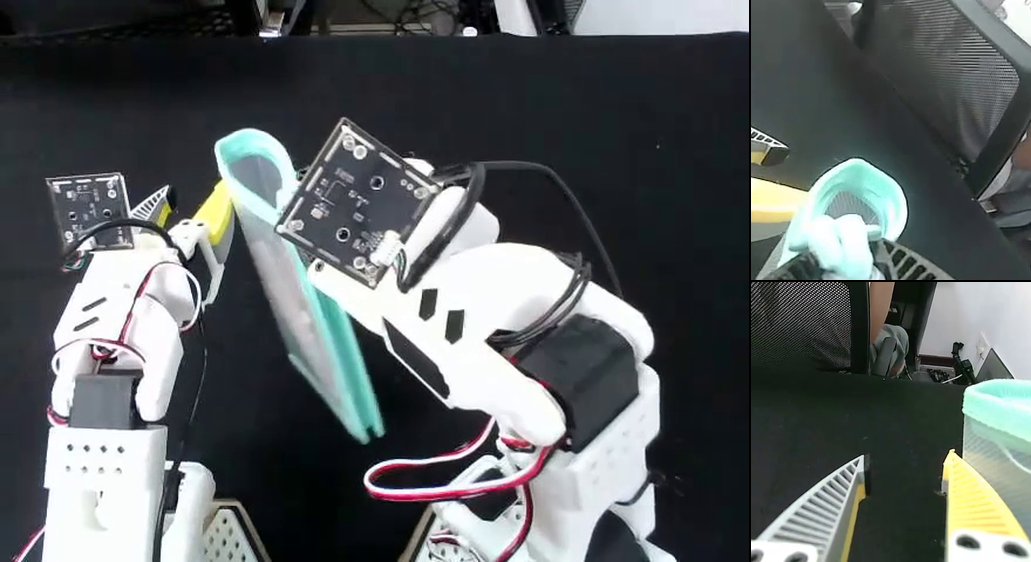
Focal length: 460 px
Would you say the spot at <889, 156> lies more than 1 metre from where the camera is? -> No.
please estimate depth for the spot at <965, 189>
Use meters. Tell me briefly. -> 0.537 metres.
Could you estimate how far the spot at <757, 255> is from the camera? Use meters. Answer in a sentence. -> It's roughly 0.391 metres from the lens.
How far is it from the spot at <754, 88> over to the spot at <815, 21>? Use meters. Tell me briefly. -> 0.148 metres
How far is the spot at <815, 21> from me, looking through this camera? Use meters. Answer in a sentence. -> That's 0.601 metres.
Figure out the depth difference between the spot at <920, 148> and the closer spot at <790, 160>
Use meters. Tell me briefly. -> Close to 0.085 metres.
